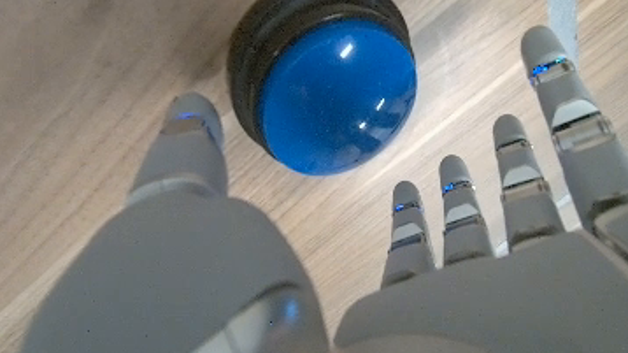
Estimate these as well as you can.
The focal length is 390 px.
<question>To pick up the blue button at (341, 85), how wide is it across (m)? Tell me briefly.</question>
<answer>A grasp on the blue button at (341, 85) requires a jaw opening of about 0.068 metres.</answer>
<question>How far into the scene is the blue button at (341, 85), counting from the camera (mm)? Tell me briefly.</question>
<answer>The blue button at (341, 85) lies at roughly 160 millimetres from the camera.</answer>
